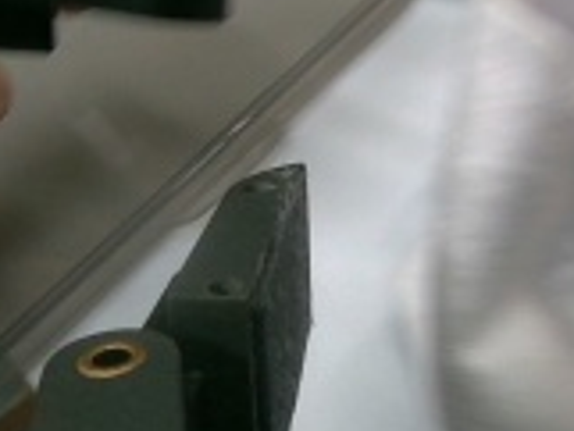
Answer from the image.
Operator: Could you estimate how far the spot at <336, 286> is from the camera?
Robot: 18.4cm.
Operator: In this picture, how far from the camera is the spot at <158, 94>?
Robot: 27.3cm.
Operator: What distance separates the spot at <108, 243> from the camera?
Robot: 22.4cm.
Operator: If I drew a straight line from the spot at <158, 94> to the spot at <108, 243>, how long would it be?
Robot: 6.9cm.
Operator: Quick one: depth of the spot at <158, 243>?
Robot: 21.9cm.
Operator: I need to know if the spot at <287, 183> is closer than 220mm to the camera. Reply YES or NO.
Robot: YES.
